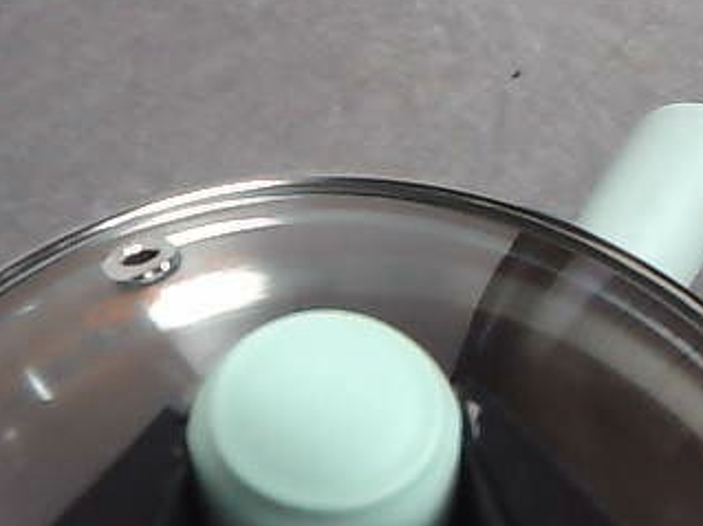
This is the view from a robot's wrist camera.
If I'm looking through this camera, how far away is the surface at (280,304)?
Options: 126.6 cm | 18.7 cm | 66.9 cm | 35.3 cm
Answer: 18.7 cm
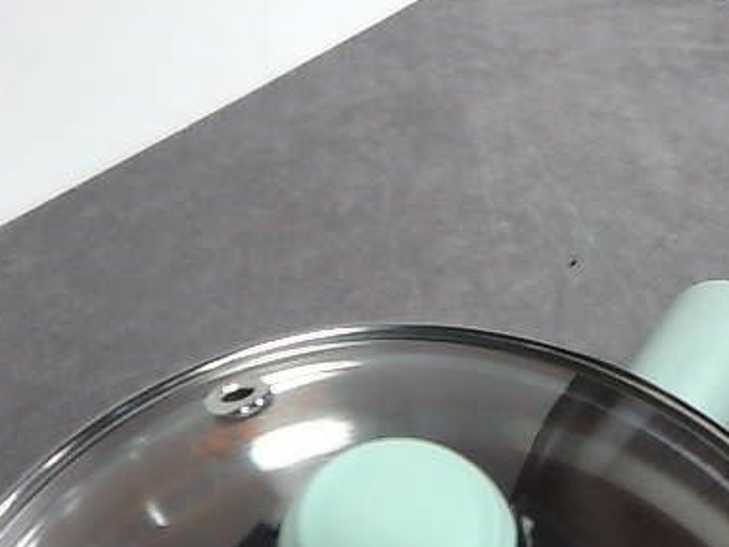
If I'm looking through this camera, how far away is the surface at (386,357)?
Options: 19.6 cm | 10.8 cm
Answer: 19.6 cm
